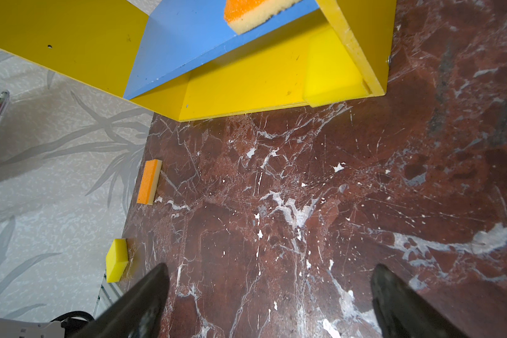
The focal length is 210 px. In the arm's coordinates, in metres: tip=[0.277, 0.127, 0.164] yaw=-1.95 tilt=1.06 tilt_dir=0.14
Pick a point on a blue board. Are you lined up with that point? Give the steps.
Blue board: pixel (189, 35)
Spot straight below the gripper: (372, 257)
Offset right in the image ≈ -0.138 m
Offset up in the image ≈ 0.252 m
Image right, in the arm's axes = (cos(yaw), sin(yaw)) = (cos(-1.95), sin(-1.95)) = (-0.370, -0.929)
Image up, in the arm's axes = (-sin(yaw), cos(yaw)) = (0.929, -0.370)
Move = offset right × image right + offset up × image up = -0.138 × (-0.370, -0.929) + 0.252 × (0.929, -0.370) = (0.285, 0.035) m
New position = tip + move = (0.277, 0.127) + (0.285, 0.035) = (0.562, 0.162) m
Distance to move = √(0.285² + 0.035²) = 0.287 m
Lined up (within 0.02 m)? 0.287 ≥ 0.02, so no
